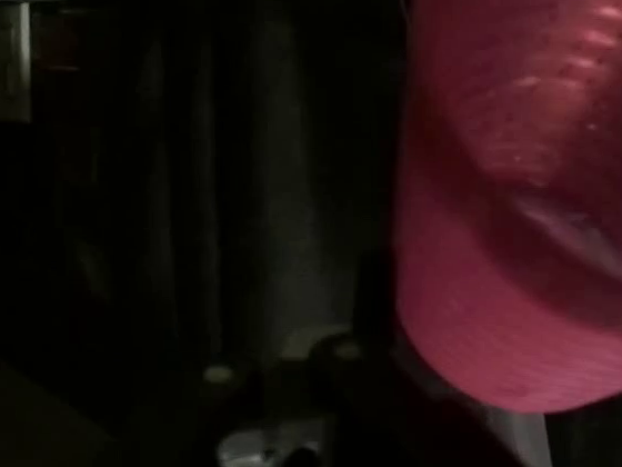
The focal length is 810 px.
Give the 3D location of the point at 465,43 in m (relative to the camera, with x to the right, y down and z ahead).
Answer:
(0.027, -0.033, 0.141)

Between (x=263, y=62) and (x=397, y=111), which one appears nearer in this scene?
(x=397, y=111)

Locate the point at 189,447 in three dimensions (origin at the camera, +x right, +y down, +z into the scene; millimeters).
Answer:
(-14, 26, 101)

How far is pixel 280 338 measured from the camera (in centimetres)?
39.5

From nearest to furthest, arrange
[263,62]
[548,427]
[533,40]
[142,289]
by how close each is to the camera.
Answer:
[533,40]
[263,62]
[142,289]
[548,427]

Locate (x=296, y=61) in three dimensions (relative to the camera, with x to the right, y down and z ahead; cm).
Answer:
(-0.6, -7.6, 36.2)

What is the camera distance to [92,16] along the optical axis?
684 millimetres

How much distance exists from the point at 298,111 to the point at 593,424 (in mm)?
306

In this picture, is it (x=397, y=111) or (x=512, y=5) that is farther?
(x=397, y=111)

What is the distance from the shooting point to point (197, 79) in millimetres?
422

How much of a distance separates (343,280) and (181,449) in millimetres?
278

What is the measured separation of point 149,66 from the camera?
46.5 cm

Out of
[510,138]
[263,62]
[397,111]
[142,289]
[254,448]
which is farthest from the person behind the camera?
[142,289]

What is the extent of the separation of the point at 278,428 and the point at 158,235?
14.64 inches

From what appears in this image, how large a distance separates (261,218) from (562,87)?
24.7cm

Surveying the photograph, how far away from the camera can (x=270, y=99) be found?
37.6 centimetres

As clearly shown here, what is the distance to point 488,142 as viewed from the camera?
17.3 cm

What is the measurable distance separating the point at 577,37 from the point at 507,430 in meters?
0.285

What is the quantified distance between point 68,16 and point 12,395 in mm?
350

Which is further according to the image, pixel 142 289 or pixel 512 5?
pixel 142 289

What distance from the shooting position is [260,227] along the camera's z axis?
39.1 centimetres

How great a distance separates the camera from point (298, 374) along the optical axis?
0.124 m

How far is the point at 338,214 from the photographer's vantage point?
1.203 feet
